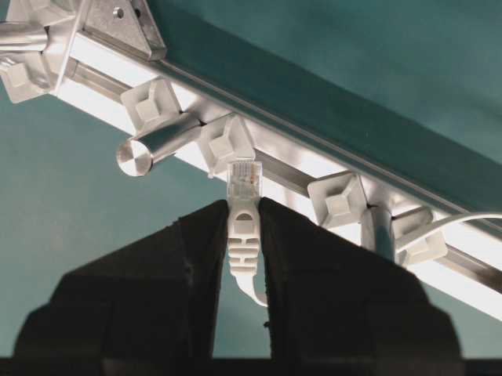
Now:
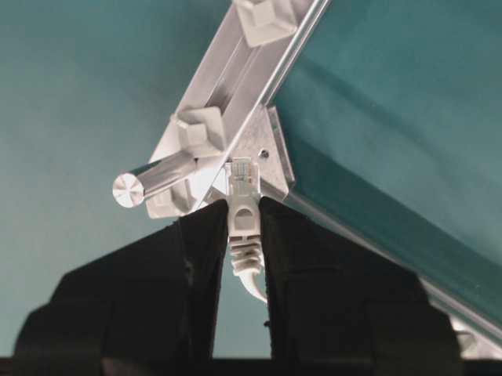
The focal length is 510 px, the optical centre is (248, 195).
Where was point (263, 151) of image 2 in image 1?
[119, 10]
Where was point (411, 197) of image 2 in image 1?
[290, 48]
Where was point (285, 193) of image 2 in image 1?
[149, 53]
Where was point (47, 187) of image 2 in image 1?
out of view
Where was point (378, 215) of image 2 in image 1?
[260, 74]
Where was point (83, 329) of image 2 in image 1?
on the gripper
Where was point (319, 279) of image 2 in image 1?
on the gripper
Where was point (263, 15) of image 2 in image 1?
out of view
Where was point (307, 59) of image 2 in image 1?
out of view
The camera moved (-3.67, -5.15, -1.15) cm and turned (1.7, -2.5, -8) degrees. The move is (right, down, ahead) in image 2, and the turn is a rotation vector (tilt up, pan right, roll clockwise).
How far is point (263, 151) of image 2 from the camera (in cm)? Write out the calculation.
Match in image 1: (119, 10)
Lens distortion: small
Without the rotation = (119, 10) rotated by (-1.7, 2.5, 8) degrees = (169, 14)
Disparity in y = 14 - 151 = -137 px
Pixels from centre = 14 - 195 = -181 px
Depth = (focal length * move down - pixels from centre * move ahead) / disparity = (510 * (-5.15) - (-181) * (-1.15)) / (-137) = (-2626.5 - 208.15) / (-137) = -2834.65 / (-137) = 20.7 cm
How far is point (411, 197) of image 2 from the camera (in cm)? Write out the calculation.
Match in image 1: (290, 48)
Lens distortion: small
Without the rotation = (290, 48) rotated by (-1.7, 2.5, 8) degrees = (331, 72)
Disparity in y = 72 - 197 = -125 px
Pixels from centre = 72 - 195 = -123 px
Depth = (focal length * move down - pixels from centre * move ahead) / disparity = (510 * (-5.15) - (-123) * (-1.15)) / (-125) = (-2626.5 - 141.45) / (-125) = -2767.95 / (-125) = 22.1 cm
